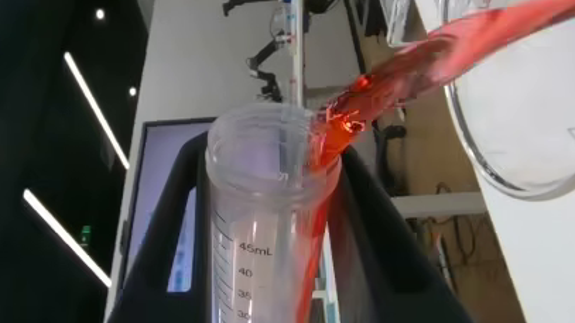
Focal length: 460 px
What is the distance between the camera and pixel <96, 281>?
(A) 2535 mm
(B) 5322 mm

B

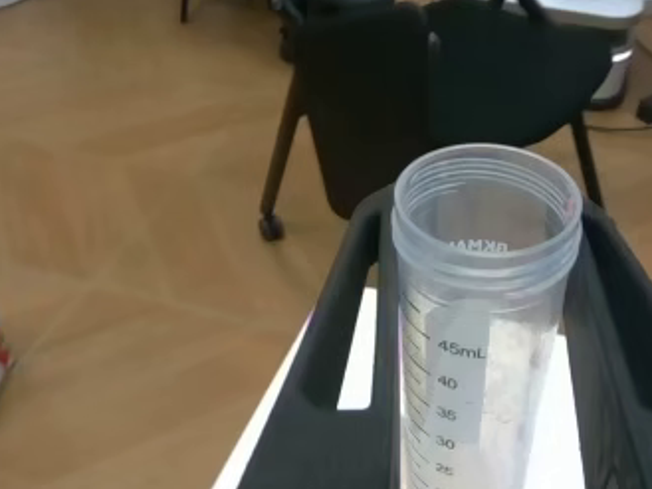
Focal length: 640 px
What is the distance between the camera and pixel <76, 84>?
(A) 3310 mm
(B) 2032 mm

B

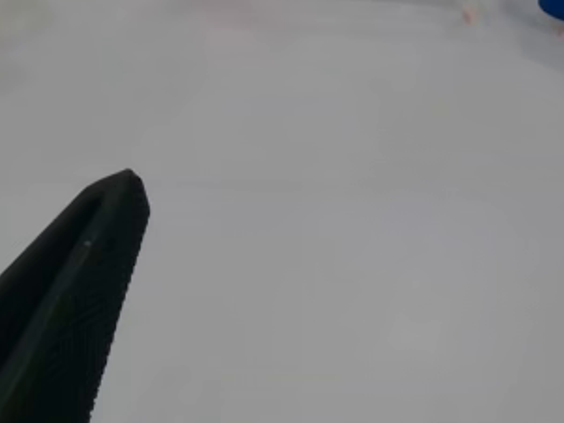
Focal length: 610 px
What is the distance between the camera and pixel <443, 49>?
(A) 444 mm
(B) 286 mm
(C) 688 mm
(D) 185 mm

A

